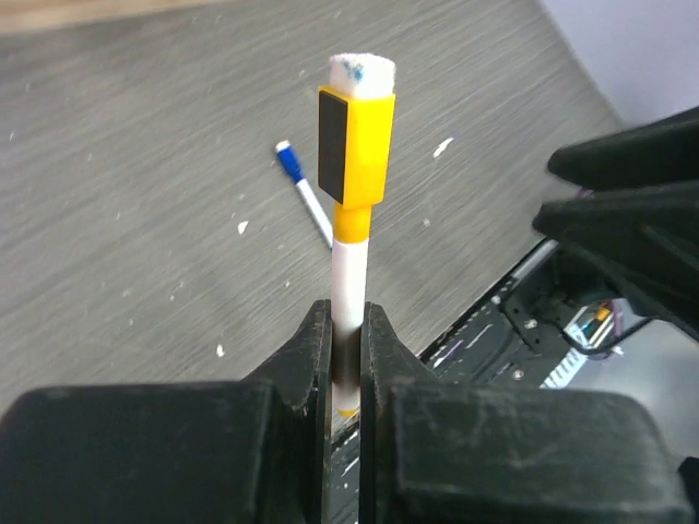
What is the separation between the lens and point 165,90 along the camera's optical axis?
0.372 metres

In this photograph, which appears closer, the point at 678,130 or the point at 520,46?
the point at 678,130

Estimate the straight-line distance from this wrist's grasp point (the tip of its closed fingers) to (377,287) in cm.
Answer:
25.8

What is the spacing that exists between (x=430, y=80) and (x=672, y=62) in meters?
0.339

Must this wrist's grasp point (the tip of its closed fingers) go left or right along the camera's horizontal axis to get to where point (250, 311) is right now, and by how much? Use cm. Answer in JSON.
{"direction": "left", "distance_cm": 8.1}

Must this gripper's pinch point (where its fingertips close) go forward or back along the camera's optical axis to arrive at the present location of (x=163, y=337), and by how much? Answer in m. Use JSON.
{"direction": "forward", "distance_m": 0.184}

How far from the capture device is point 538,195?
1.652ft

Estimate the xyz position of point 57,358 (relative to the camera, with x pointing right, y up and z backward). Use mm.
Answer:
(-212, -69, -306)

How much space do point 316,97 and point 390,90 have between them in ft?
1.200

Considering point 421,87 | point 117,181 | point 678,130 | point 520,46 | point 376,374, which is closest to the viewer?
point 376,374

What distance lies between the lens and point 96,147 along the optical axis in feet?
1.125

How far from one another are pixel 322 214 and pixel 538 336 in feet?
0.867

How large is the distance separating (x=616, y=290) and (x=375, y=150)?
0.426m

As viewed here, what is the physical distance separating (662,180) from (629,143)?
0.023 m

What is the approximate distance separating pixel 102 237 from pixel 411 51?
370 mm

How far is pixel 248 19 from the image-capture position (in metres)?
0.413

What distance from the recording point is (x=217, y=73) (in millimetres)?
392

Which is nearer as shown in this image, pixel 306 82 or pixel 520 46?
pixel 306 82

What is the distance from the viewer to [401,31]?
47.8 centimetres

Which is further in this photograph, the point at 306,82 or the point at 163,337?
the point at 306,82

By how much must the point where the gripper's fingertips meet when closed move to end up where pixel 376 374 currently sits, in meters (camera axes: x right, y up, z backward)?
(0.007, -0.005, 0.064)

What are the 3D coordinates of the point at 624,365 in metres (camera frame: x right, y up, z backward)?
(0.321, -0.119, -0.496)

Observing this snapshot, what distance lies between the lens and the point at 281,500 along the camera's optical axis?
51 millimetres

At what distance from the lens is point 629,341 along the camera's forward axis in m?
0.507

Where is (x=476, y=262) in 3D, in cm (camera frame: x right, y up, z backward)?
(13.4, 0.1, -45.3)

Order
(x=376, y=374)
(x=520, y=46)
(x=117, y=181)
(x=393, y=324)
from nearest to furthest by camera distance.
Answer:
1. (x=376, y=374)
2. (x=117, y=181)
3. (x=393, y=324)
4. (x=520, y=46)

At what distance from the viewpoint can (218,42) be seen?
1.307 feet
